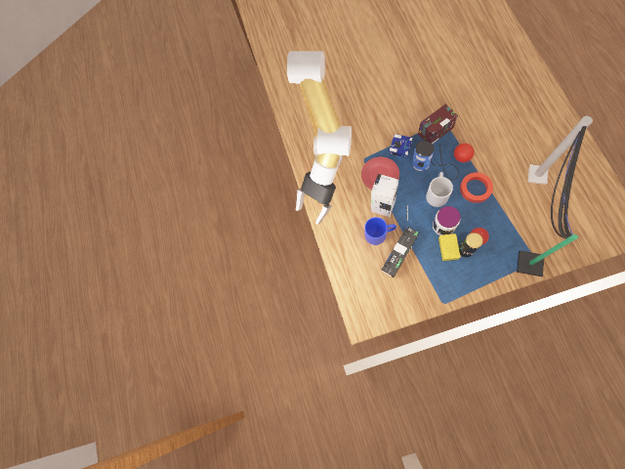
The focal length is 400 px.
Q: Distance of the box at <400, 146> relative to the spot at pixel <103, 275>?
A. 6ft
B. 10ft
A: A
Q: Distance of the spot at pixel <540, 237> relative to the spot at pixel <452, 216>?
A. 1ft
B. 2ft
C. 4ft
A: A
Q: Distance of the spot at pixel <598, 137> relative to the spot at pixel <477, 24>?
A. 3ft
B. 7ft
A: A
